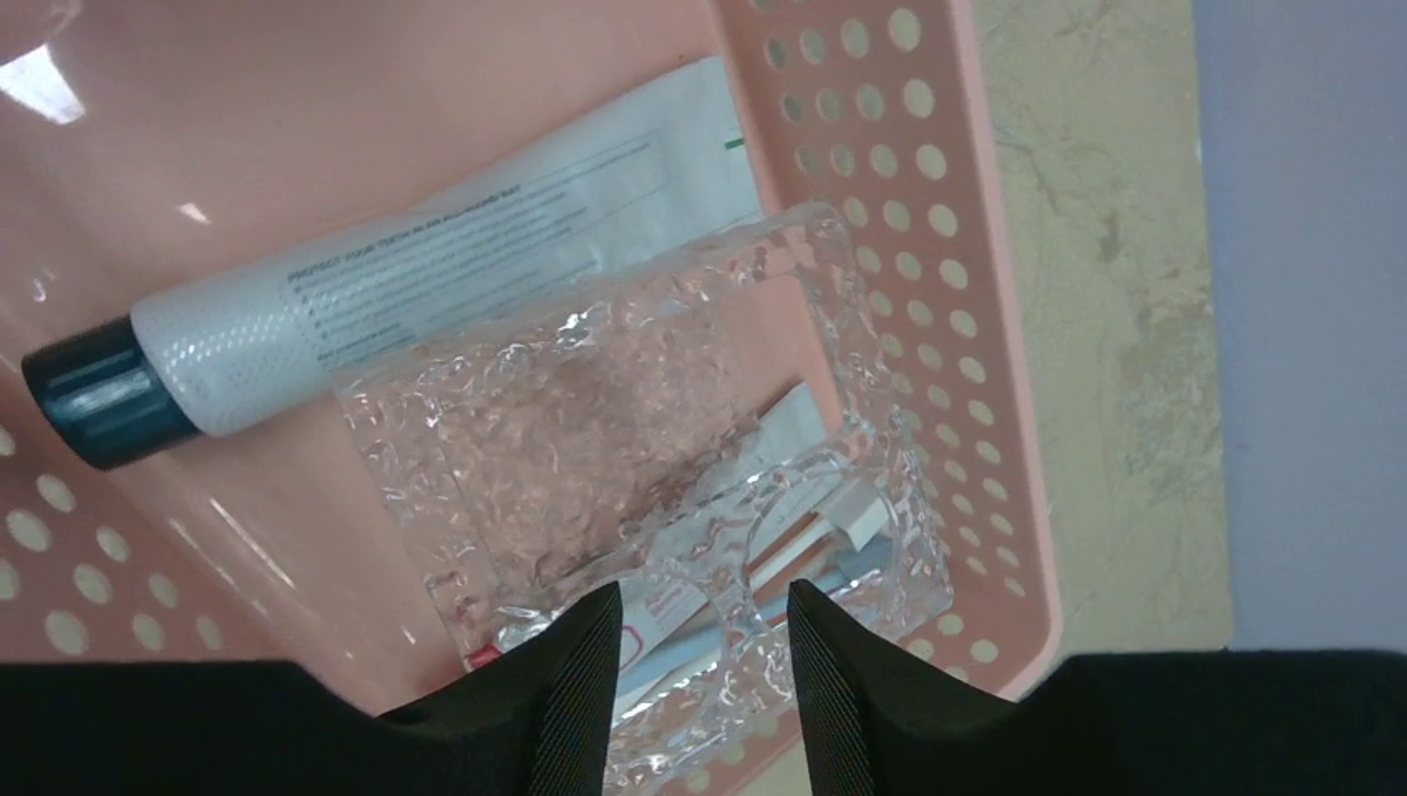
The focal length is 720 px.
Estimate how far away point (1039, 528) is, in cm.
21.6
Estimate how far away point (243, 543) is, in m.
0.18
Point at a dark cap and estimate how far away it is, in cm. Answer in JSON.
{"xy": [110, 407], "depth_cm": 13.6}
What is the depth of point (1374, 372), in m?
0.35
